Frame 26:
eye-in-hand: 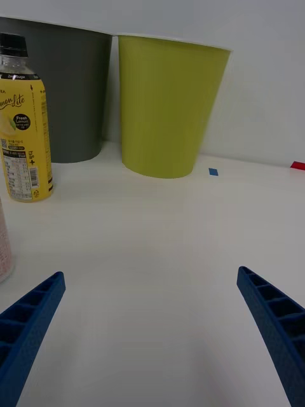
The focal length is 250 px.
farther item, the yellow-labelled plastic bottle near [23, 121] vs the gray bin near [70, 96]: gray bin
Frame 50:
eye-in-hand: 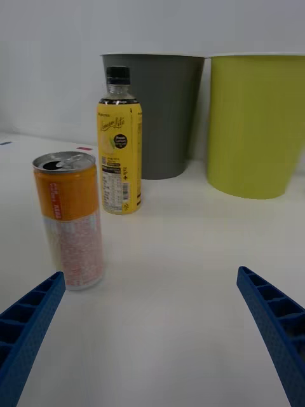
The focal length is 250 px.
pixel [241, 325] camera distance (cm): 22.8
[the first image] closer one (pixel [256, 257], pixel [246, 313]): pixel [246, 313]
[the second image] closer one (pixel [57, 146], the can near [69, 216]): can near [69, 216]
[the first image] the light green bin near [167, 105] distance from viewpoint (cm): 40.8
